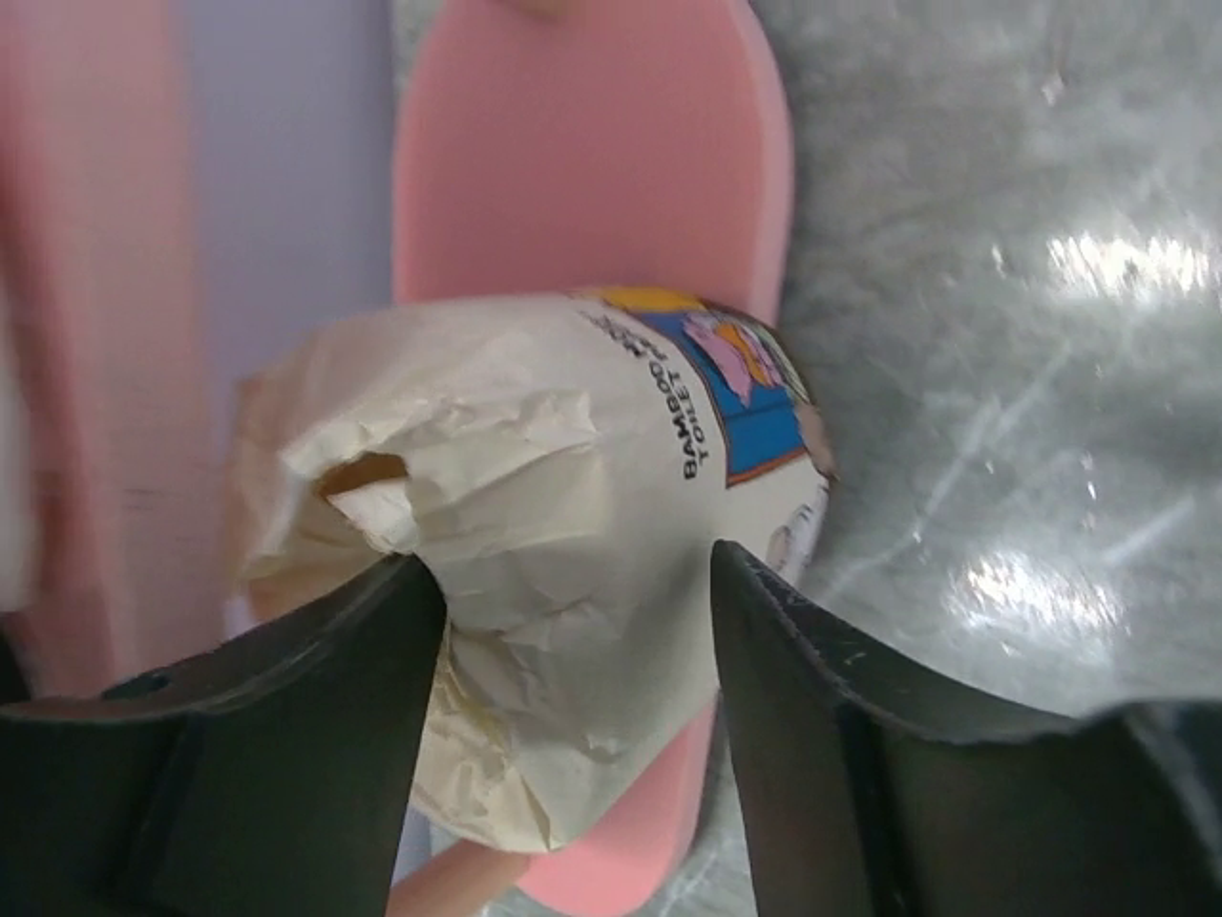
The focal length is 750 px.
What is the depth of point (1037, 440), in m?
0.20
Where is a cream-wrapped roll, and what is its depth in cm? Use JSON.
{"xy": [562, 449], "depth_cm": 12.3}
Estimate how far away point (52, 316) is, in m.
0.10
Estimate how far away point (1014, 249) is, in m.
0.20
